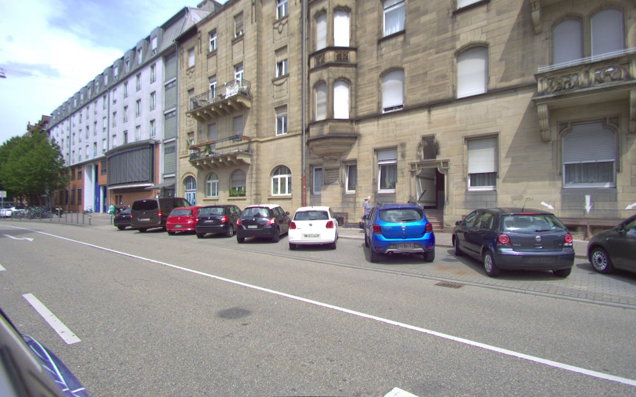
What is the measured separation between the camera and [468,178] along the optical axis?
527 inches

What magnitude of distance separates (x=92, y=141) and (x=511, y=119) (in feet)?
167

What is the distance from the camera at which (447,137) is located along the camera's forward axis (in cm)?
1380

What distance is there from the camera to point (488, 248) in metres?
7.62

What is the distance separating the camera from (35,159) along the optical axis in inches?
1748

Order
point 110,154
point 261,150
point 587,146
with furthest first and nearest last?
point 110,154, point 261,150, point 587,146

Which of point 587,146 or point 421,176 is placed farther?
point 421,176

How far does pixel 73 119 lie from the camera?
53.0 m

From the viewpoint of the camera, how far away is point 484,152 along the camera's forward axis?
13.1 m

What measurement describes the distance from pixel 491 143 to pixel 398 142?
381cm

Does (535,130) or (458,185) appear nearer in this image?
(535,130)

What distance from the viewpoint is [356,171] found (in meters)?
17.6

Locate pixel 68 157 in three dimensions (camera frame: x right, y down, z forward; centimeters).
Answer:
(-4093, -653, 5527)

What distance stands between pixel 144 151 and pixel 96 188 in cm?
2026

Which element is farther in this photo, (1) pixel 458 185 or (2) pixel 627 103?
(1) pixel 458 185

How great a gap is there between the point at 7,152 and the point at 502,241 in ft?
266

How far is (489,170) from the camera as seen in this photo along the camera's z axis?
509 inches

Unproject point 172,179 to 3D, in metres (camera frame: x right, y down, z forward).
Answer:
(-13.06, -1.63, 30.75)

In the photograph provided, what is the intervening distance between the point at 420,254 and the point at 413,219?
109 centimetres

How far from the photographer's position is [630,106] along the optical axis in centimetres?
1013

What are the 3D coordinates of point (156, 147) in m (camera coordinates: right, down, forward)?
(-15.31, -4.79, 32.41)

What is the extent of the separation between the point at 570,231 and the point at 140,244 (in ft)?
47.0

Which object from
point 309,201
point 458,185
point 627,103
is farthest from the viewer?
point 309,201
